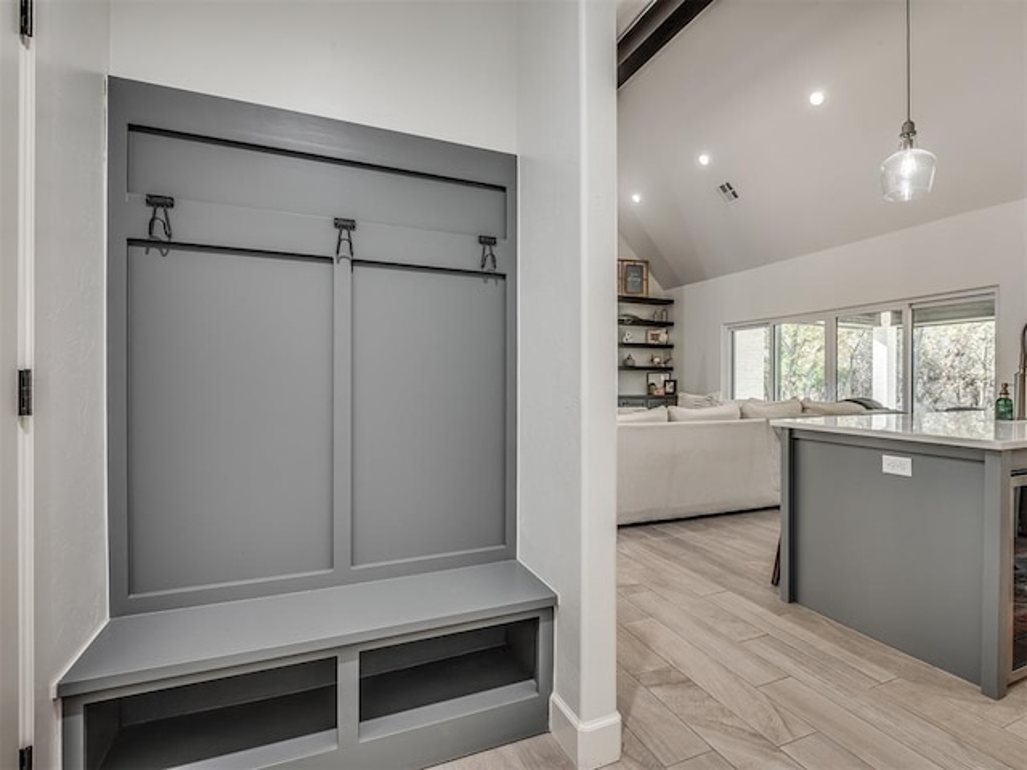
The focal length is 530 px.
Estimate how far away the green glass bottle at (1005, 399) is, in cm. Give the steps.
Edges: (1004, 382), (1004, 420)
Physical size ≈ 22.7 cm
Size in pixels = 420 − 382 = 38 px
Distance = focal length × physical size ÷ size in pixels = 530 × 22.7 ÷ 38 = 316.6 cm
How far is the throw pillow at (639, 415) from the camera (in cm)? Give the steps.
Edges: (617, 415), (668, 414)
Physical size ≈ 39.8 cm
Size in pixels = √((668 − 617)² + (415 − 414)²) = 51 px
Distance = focal length × physical size ÷ size in pixels = 530 × 39.8 ÷ 51 = 413.6 cm
